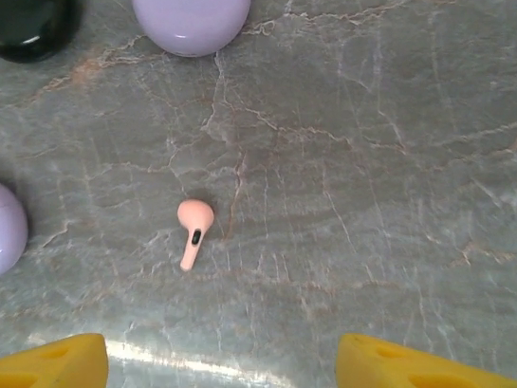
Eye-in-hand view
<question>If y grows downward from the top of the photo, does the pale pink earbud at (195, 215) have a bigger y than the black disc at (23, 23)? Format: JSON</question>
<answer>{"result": "yes"}</answer>
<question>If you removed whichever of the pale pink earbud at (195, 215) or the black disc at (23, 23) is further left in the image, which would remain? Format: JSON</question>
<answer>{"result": "the pale pink earbud"}</answer>
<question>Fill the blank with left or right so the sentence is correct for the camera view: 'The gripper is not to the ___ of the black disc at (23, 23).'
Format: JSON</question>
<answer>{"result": "left"}</answer>
